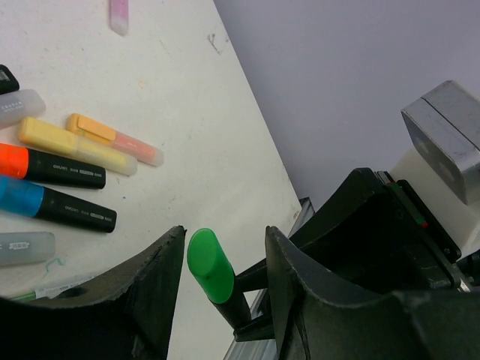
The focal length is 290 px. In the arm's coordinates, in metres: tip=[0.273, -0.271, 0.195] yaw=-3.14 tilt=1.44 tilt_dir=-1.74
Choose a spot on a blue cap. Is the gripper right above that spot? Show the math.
Blue cap: at (20, 196)
Going straight down, the gripper lands at: (55, 276)
Offset right in the image: about -0.050 m
Offset up in the image: about 0.051 m
Image right, in the arm's axes = (cos(yaw), sin(yaw)) = (cos(-3.14), sin(-3.14)) = (-1.000, -0.002)
Image up, in the arm's axes = (-sin(yaw), cos(yaw)) = (0.002, -1.000)
Move = offset right * image right + offset up * image up = -0.050 * (-1.000, -0.002) + 0.051 * (0.002, -1.000) = (0.050, -0.051) m
New position = tip + move = (0.273, -0.271) + (0.050, -0.051) = (0.323, -0.322) m
Length of the move = sqrt(0.050^2 + (-0.051)^2) = 0.071 m
Lined up (within 0.02 m)? 0.071 >= 0.02, so no
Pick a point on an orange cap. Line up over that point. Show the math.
Orange cap: at (13, 157)
Going straight down, the gripper lands at: (55, 276)
Offset right in the image: about -0.065 m
Offset up in the image: about 0.080 m
Image right, in the arm's axes = (cos(yaw), sin(yaw)) = (cos(-3.14), sin(-3.14)) = (-1.000, -0.002)
Image up, in the arm's axes = (-sin(yaw), cos(yaw)) = (0.002, -1.000)
Move = offset right * image right + offset up * image up = -0.065 * (-1.000, -0.002) + 0.080 * (0.002, -1.000) = (0.065, -0.080) m
New position = tip + move = (0.273, -0.271) + (0.065, -0.080) = (0.338, -0.351) m
Length of the move = sqrt(0.065^2 + (-0.080)^2) = 0.103 m
Lined up already (within 0.02 m)? 0.103 >= 0.02, so no
